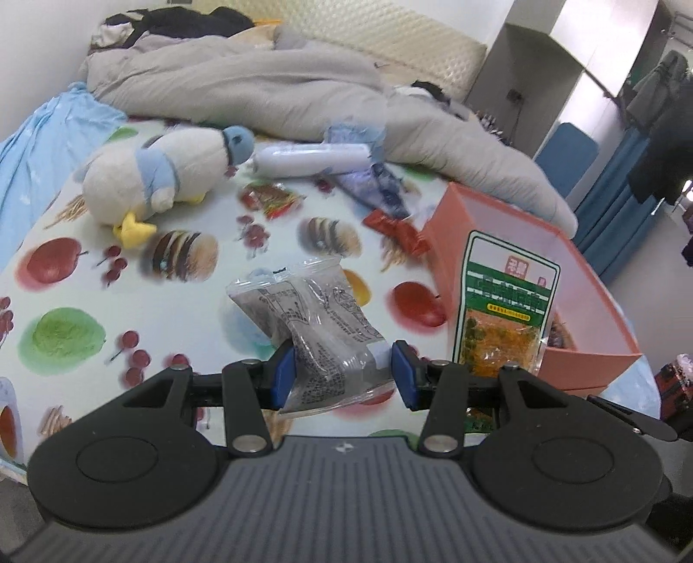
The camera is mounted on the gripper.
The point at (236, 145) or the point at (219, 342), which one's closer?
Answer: the point at (219, 342)
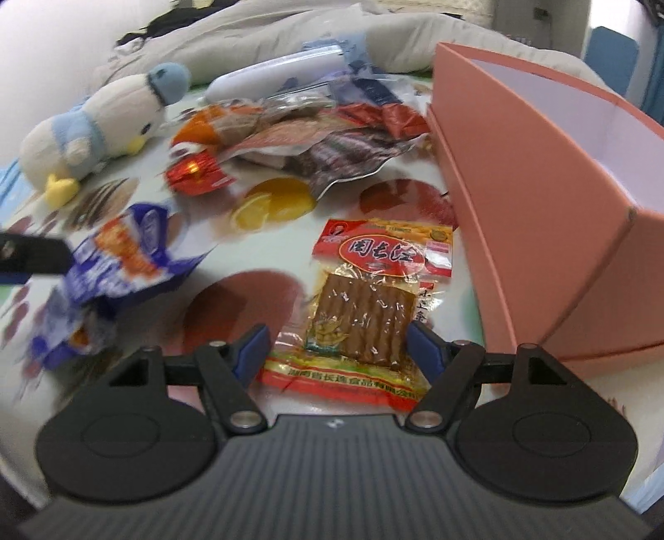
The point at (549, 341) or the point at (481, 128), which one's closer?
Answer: the point at (549, 341)
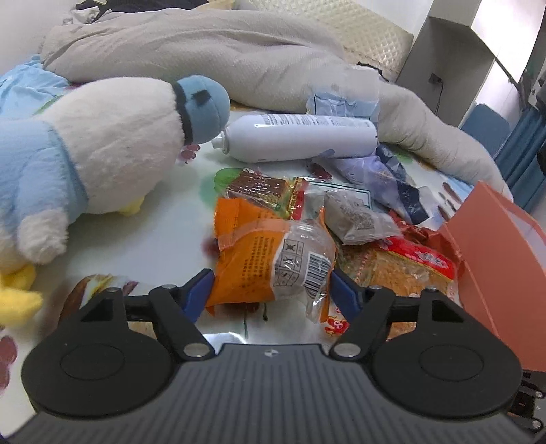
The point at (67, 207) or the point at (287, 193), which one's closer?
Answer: the point at (67, 207)
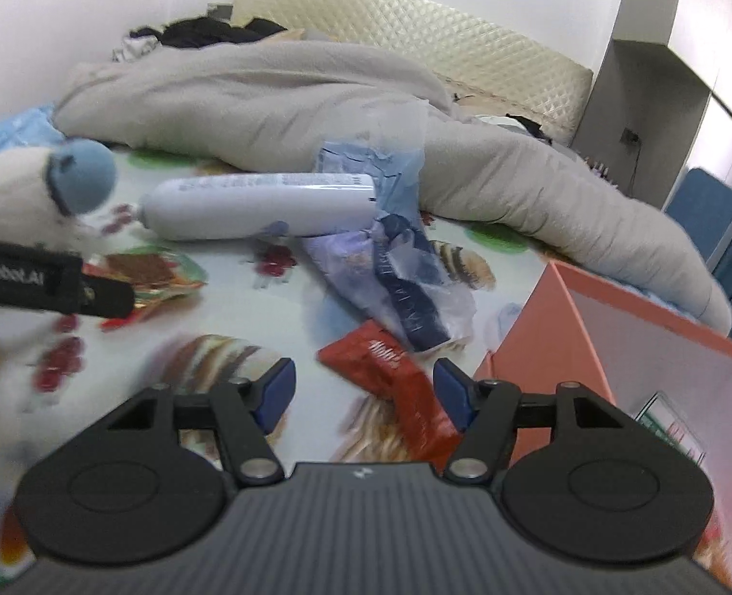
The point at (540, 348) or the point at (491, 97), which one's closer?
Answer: the point at (540, 348)
